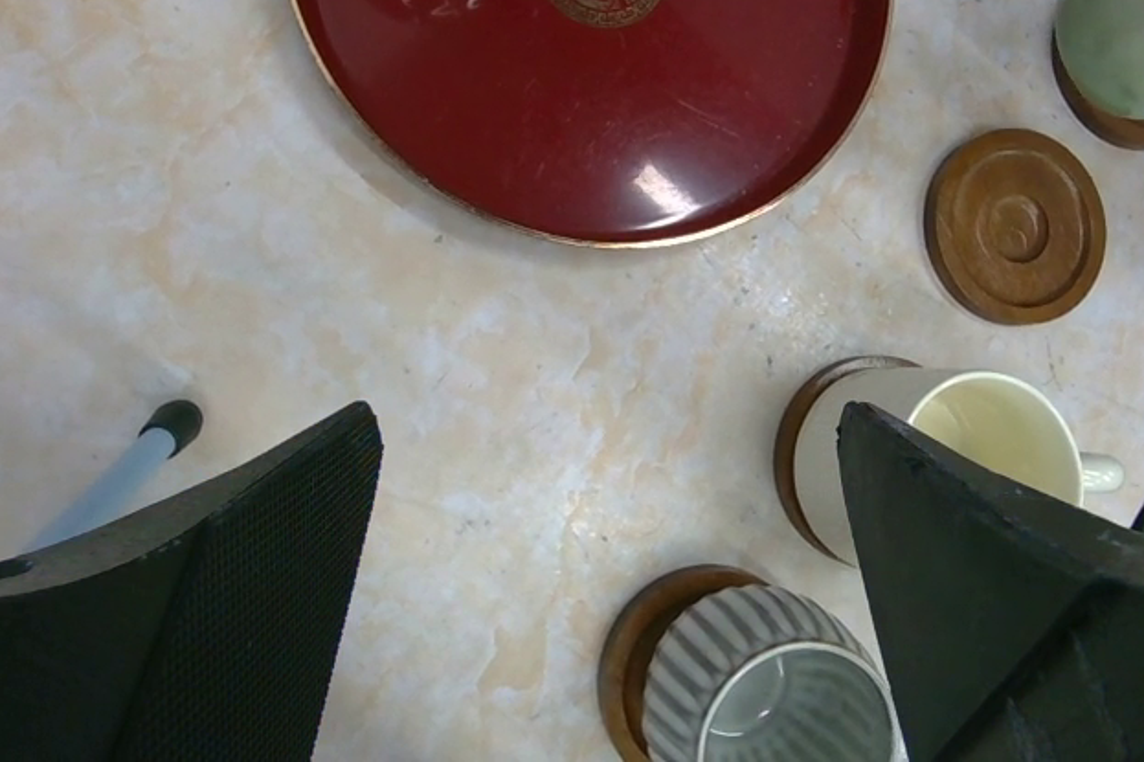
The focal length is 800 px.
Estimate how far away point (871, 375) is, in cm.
38.1
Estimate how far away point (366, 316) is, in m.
0.368
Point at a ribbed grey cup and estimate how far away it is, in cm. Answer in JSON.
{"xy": [748, 628], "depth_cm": 32.2}
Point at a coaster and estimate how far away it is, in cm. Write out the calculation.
Location: (1014, 206)
Edge pixels: (1015, 129), (1015, 324)
Span in pixels = 324 - 129 = 195 px
Real span: about 10.9 cm
Depth = focal length * real span / span in pixels = 800 * 10.9 / 195 = 44.7 cm
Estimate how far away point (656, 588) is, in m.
0.383
